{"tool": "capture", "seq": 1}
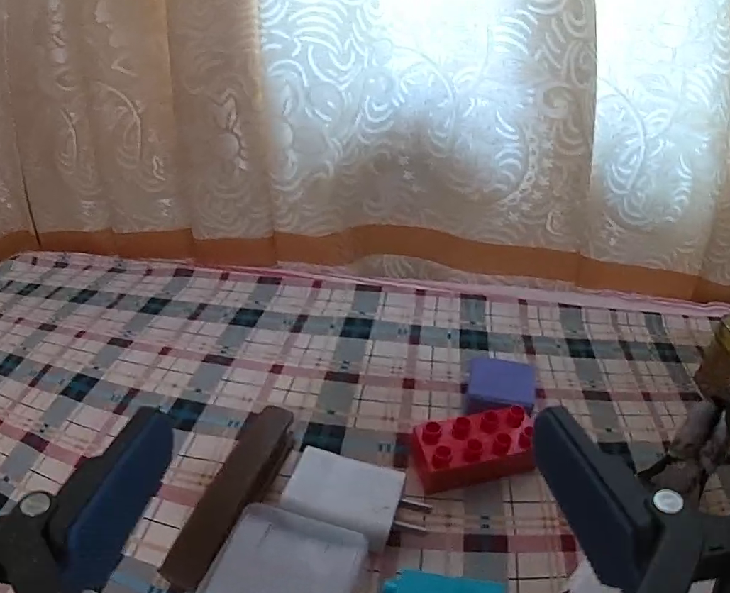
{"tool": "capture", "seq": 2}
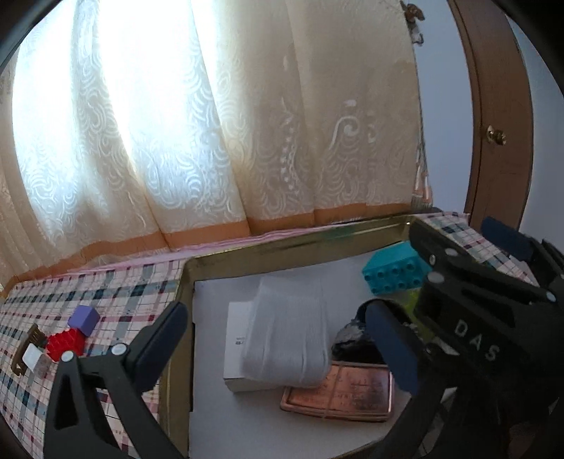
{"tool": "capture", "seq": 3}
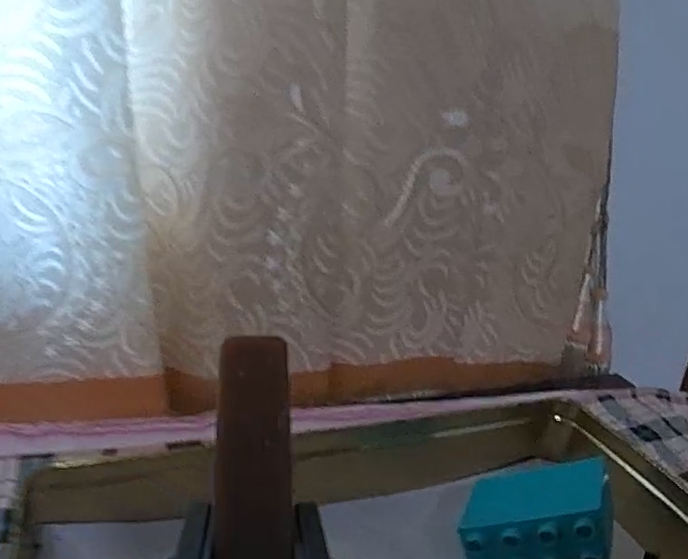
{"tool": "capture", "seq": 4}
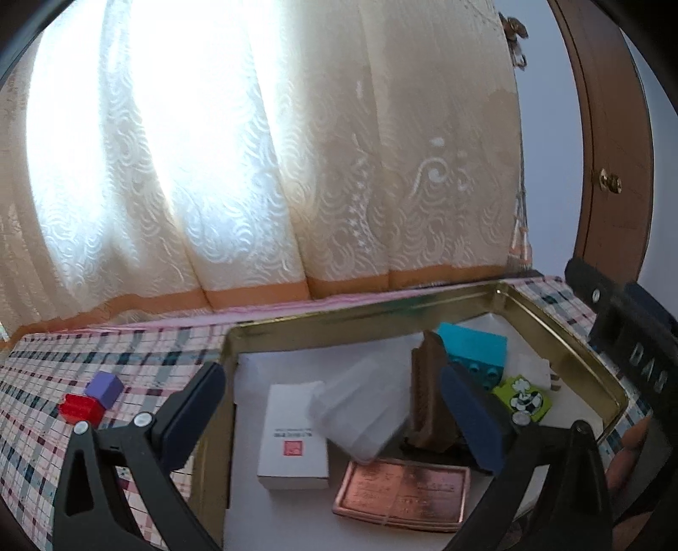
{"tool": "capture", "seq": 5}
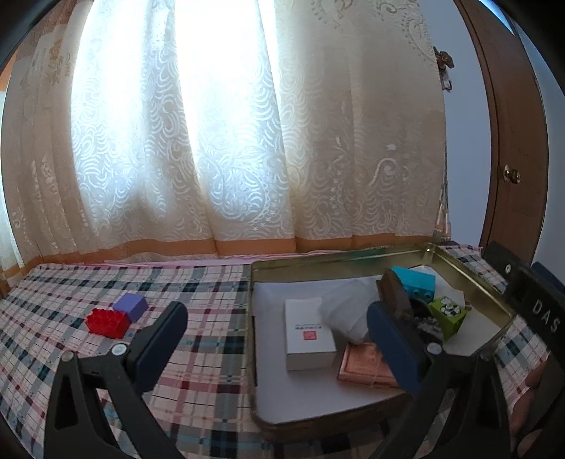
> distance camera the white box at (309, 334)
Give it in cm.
~17.5 cm
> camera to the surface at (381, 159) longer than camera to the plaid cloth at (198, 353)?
yes
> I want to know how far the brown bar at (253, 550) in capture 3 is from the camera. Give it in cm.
~8.4 cm
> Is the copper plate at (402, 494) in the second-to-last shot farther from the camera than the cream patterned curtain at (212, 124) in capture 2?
no
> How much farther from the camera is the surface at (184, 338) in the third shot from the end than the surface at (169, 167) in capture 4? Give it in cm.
8.6 cm
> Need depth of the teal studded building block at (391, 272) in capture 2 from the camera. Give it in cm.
~17.5 cm
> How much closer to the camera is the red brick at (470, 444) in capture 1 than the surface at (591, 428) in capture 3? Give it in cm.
8.0 cm
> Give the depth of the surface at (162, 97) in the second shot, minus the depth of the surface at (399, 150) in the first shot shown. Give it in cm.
-15.9 cm
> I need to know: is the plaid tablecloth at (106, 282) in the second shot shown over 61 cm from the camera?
no
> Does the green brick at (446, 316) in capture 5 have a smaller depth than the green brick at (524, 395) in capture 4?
no
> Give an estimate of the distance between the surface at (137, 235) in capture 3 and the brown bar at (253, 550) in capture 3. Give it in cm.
~22.6 cm
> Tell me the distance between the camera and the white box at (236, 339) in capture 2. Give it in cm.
~14.7 cm
